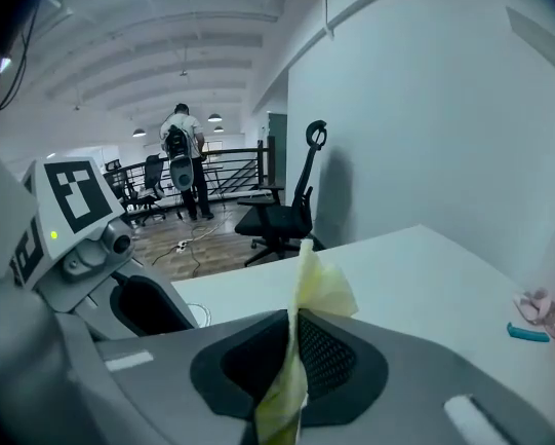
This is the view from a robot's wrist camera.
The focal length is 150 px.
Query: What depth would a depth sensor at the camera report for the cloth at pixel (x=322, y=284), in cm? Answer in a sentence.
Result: It's about 10.8 cm away.
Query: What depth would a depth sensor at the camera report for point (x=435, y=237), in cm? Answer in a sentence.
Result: It's about 34.2 cm away.
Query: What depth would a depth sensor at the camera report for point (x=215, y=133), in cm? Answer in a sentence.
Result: It's about 398.7 cm away.
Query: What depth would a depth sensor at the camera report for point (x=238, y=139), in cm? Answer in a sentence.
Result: It's about 400.2 cm away.
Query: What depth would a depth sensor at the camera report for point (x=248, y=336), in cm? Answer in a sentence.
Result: It's about 6.6 cm away.
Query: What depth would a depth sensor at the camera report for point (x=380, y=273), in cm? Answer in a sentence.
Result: It's about 24.2 cm away.
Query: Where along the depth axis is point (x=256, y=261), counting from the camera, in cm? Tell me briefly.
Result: 144.1 cm, roughly.
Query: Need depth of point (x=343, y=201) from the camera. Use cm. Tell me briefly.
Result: Depth: 111.1 cm.
